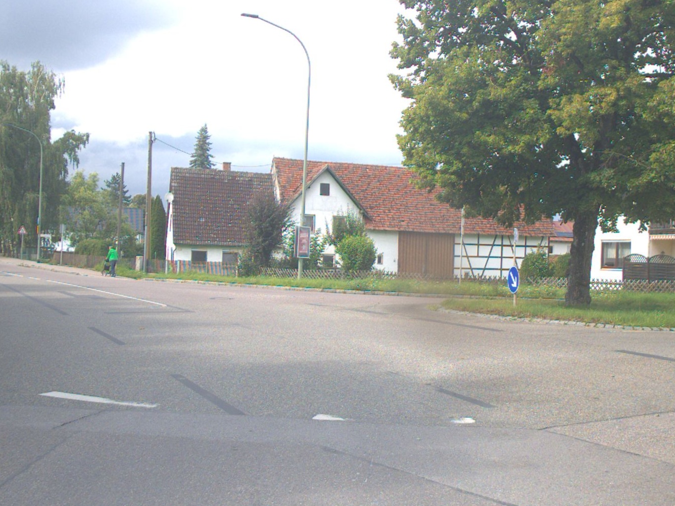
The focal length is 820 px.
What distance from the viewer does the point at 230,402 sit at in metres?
8.18

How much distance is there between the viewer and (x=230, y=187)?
2299 inches

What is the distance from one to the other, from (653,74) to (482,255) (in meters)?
40.8

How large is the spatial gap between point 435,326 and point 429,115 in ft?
16.5

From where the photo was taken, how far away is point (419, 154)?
1949 cm

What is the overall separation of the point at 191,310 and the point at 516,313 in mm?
7646

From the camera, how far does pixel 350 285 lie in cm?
3119

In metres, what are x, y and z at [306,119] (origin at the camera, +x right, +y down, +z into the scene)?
(-1.26, -5.28, 33.81)

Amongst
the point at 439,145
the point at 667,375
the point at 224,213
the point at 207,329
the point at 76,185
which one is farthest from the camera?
the point at 76,185

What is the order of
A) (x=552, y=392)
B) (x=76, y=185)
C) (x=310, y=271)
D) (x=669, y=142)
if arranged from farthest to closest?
1. (x=76, y=185)
2. (x=310, y=271)
3. (x=669, y=142)
4. (x=552, y=392)

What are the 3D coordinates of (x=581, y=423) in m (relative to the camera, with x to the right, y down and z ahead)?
(2.18, 1.45, 7.26)

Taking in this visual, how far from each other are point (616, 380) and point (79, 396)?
6.13 metres

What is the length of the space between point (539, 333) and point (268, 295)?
1328 cm

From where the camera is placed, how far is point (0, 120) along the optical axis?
250 ft

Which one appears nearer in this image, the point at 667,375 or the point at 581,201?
the point at 667,375

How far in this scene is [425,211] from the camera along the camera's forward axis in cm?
5986

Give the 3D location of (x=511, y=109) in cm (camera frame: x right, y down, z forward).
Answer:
(404, -317, 1886)

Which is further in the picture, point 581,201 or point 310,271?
point 310,271

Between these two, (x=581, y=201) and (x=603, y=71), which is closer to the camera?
(x=603, y=71)

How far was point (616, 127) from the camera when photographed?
23180 mm

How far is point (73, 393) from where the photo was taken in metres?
8.62

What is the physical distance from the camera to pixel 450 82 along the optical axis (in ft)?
60.5

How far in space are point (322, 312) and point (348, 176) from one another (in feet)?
137
